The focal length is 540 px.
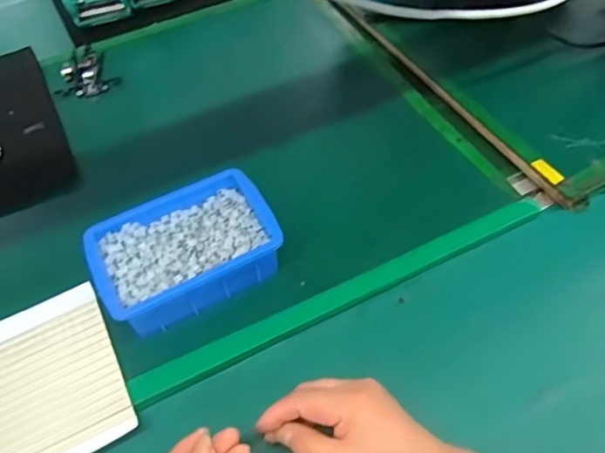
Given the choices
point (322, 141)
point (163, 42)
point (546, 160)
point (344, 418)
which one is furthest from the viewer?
point (163, 42)

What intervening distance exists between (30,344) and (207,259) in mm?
168

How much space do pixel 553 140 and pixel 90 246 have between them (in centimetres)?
45.8

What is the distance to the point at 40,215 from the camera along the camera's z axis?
0.55 metres

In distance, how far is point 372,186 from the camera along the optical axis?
0.56 meters

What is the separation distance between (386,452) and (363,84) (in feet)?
1.31

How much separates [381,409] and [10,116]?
1.704ft

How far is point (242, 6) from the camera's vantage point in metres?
0.72

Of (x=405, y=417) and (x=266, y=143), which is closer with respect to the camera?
(x=405, y=417)

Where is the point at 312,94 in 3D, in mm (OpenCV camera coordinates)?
(11, -150, 609)

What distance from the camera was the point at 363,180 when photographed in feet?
1.86

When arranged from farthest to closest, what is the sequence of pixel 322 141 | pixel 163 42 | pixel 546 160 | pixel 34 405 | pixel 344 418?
pixel 163 42 → pixel 322 141 → pixel 546 160 → pixel 34 405 → pixel 344 418

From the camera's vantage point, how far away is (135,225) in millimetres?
467

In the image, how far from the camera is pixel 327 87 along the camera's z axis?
0.61m

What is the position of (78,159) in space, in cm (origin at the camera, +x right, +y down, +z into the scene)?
(-24.6, -7.3, 58.9)

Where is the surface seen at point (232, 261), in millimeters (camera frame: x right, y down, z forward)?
(-58, 29, 440)

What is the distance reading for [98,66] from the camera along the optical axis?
26.26 inches

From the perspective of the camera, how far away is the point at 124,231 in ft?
1.51

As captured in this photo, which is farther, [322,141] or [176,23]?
[176,23]

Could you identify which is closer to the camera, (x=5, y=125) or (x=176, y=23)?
(x=5, y=125)

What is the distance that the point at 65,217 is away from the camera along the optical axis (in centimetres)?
55.0

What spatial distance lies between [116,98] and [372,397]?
1.527 ft

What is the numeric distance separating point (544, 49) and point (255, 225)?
0.43 meters
